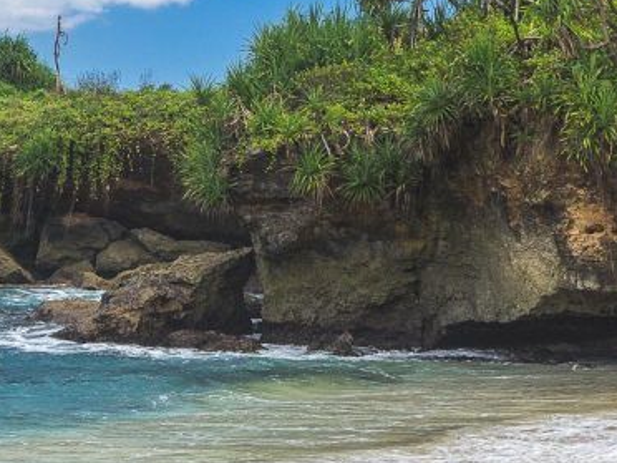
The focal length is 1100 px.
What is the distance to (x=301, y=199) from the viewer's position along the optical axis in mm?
20649

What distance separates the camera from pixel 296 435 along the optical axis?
1154 cm

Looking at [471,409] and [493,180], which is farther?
[493,180]

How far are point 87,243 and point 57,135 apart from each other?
3892 millimetres

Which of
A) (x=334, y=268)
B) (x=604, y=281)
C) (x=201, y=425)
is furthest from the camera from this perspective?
(x=334, y=268)

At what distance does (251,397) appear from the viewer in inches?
573

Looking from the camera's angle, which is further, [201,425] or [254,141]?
[254,141]

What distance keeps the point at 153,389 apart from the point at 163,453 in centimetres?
474

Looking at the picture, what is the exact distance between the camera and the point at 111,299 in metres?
21.2

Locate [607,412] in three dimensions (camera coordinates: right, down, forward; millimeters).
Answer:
(3368, 2029, 12868)

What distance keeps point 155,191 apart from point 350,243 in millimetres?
13375

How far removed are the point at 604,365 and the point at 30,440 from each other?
34.0 feet

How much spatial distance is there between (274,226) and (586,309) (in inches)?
238

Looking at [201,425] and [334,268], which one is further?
[334,268]

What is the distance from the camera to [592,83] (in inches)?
679

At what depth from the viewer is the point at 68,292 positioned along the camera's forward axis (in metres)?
30.6

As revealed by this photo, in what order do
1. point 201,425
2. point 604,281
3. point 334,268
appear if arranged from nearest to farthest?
point 201,425, point 604,281, point 334,268

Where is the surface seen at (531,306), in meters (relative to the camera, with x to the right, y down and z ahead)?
(3.68, 1.22, 18.71)

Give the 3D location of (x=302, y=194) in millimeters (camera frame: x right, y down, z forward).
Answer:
(-131, -693, 20458)

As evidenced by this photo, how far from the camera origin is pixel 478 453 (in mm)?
10230

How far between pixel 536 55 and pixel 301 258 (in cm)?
603

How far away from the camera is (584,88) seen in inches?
679

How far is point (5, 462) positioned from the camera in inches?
396
